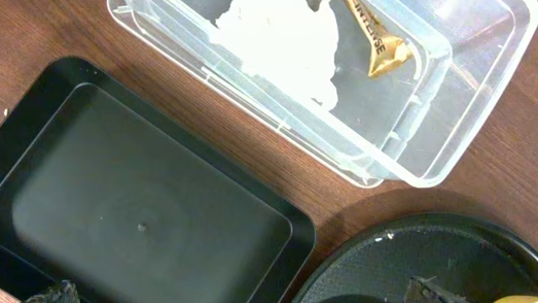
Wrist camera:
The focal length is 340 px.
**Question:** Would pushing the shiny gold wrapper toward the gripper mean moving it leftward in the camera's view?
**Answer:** Yes

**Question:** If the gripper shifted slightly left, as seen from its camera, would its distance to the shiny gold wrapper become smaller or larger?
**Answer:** Larger

